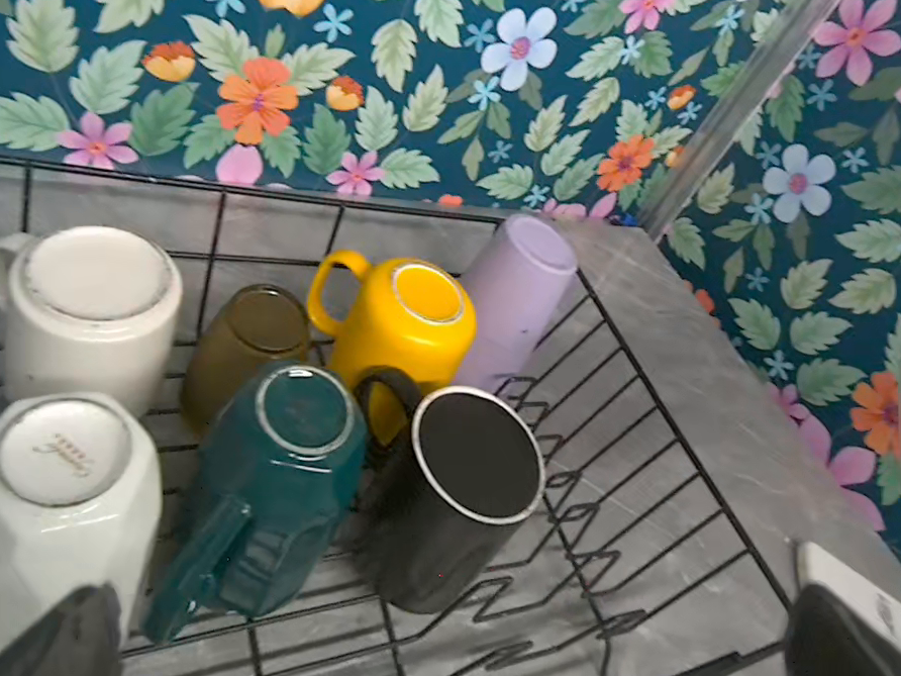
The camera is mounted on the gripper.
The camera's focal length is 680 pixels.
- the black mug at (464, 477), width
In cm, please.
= 7.3
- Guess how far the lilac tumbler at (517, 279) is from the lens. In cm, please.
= 46.9
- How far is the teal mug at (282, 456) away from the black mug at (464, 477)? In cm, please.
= 10.1
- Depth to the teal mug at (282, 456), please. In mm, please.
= 299
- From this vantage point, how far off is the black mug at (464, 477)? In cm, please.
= 35.3
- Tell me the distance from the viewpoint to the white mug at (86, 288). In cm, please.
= 35.4
